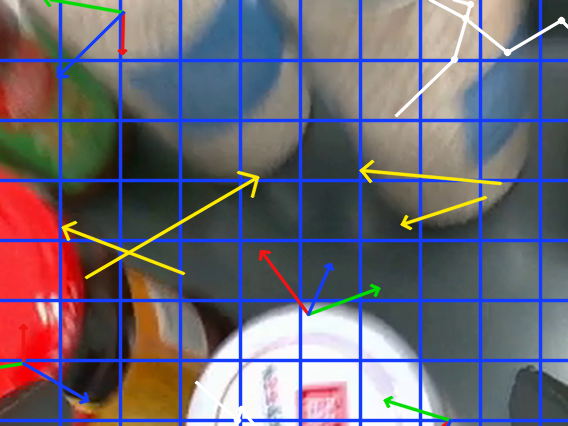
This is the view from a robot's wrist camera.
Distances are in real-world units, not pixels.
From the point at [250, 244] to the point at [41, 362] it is 148 mm.
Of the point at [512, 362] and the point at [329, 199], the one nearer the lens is the point at [512, 362].
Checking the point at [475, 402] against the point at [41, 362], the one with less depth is the point at [41, 362].
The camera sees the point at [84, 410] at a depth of 187 mm.
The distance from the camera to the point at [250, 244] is 312 mm.
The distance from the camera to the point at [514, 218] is 284 mm.
